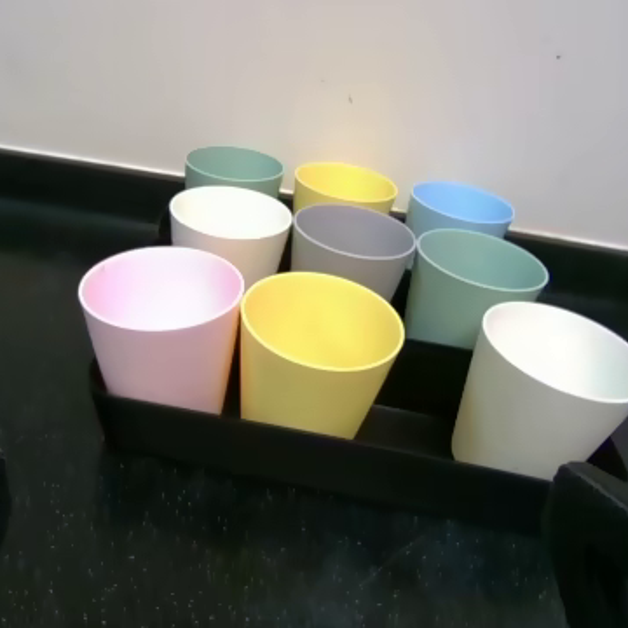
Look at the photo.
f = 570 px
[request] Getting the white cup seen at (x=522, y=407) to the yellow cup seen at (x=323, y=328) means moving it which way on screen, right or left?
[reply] Left
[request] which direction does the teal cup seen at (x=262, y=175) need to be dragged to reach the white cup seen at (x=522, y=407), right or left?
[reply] Right
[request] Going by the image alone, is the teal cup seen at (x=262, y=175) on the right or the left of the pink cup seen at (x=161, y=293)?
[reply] Right
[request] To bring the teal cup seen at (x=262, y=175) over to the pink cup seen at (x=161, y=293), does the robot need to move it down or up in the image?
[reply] Down
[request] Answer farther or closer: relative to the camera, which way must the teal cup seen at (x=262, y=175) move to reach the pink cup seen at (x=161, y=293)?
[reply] Closer
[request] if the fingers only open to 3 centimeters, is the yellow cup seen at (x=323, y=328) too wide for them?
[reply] Yes
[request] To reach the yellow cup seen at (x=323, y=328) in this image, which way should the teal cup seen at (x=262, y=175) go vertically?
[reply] Down
